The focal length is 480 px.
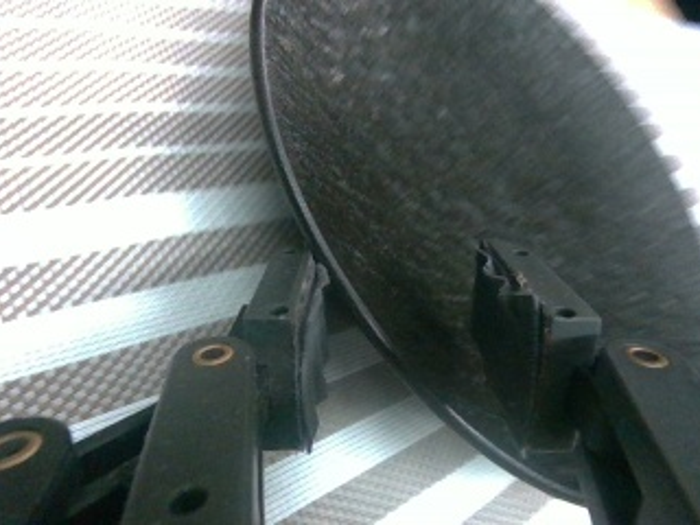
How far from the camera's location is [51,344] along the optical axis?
0.306ft

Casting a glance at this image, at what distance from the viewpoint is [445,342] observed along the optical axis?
120 millimetres

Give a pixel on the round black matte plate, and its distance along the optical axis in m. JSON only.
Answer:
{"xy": [506, 184], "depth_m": 0.176}

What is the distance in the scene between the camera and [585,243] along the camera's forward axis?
0.184m

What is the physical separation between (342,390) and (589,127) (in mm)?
167

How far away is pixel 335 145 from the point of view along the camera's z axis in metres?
0.129

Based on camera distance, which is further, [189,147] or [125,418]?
[189,147]

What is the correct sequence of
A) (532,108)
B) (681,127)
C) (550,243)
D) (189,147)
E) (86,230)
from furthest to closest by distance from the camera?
(681,127)
(532,108)
(550,243)
(189,147)
(86,230)

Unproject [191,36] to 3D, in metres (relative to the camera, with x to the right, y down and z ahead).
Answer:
(-0.047, -0.067, 0.140)

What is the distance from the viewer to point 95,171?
11.1cm

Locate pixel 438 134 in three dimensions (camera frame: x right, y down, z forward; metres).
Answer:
(0.031, -0.045, 0.166)

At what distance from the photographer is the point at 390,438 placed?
0.397ft

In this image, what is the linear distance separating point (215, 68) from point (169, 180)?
0.042m

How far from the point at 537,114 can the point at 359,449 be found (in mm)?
154

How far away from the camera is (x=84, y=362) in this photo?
9.5 centimetres

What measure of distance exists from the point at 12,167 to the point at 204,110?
1.93 inches

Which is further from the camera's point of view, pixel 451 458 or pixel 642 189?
pixel 642 189

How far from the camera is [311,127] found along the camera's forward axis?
123mm
